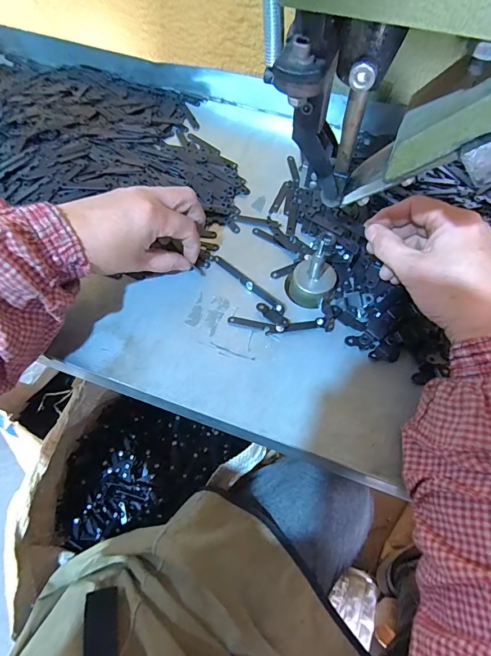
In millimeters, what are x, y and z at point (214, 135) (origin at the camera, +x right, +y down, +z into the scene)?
(-39, -240, 483)

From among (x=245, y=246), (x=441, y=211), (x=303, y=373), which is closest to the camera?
(x=441, y=211)

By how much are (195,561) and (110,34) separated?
1.54 meters

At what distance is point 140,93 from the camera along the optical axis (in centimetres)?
50.8

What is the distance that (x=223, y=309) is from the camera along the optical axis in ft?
1.18

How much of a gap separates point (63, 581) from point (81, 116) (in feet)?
1.91

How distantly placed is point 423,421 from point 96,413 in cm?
54.6

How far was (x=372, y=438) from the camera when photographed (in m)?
0.30

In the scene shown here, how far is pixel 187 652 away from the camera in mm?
347

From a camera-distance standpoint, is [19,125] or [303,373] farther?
[19,125]

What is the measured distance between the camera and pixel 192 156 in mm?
453

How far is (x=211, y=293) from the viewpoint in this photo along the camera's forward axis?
36.8 cm

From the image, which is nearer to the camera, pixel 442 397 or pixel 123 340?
pixel 442 397

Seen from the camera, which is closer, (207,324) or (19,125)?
(207,324)

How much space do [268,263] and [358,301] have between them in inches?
3.73

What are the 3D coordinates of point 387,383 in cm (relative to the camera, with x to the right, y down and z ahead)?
(12.0, 4.7, 32.4)

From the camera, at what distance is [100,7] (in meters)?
1.21

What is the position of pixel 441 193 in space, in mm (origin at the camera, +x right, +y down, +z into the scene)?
(209, -143, 410)

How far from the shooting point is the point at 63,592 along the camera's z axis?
1.562 ft

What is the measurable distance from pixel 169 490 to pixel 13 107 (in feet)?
1.87

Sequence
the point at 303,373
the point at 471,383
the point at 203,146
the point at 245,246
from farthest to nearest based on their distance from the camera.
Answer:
the point at 203,146, the point at 245,246, the point at 303,373, the point at 471,383

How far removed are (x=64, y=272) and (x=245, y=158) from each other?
0.887ft

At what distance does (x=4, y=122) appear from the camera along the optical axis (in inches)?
18.70
